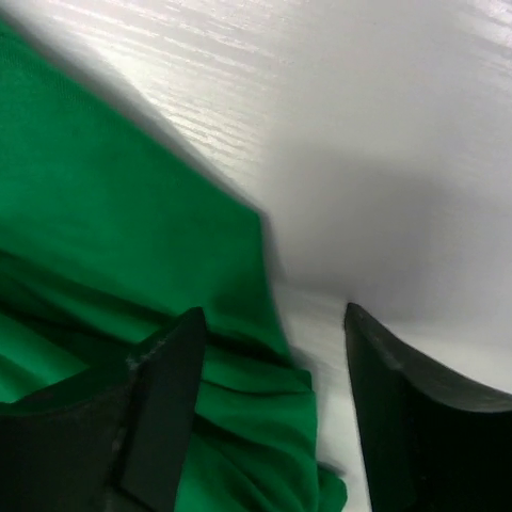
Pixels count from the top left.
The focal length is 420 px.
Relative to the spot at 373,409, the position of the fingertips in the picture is higher.
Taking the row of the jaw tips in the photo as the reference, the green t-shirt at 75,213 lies above it.
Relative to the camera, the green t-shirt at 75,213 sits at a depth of 5 inches.
